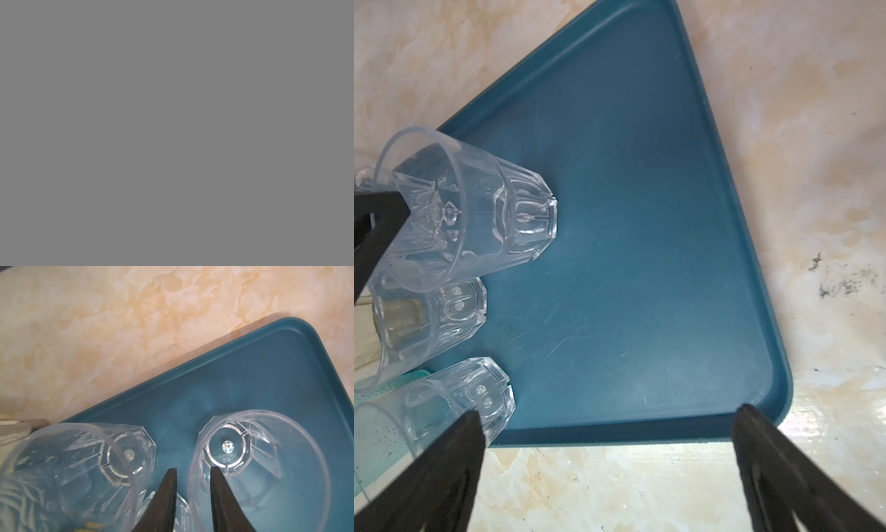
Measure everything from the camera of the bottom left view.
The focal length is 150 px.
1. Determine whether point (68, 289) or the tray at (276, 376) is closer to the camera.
tray at (276, 376)
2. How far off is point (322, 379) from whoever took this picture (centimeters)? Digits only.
16.5
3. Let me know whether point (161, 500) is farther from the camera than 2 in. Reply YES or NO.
YES
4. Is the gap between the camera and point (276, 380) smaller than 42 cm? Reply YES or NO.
YES
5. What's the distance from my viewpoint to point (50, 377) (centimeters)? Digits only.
19.5
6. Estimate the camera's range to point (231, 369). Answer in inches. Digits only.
6.8
